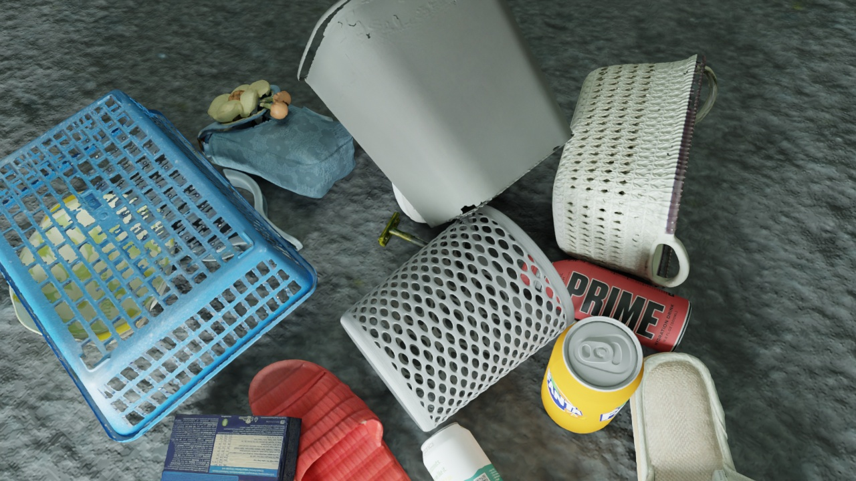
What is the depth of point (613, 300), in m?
0.634
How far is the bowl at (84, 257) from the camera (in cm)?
72.7
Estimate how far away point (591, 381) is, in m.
0.543
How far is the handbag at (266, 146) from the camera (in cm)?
76.9
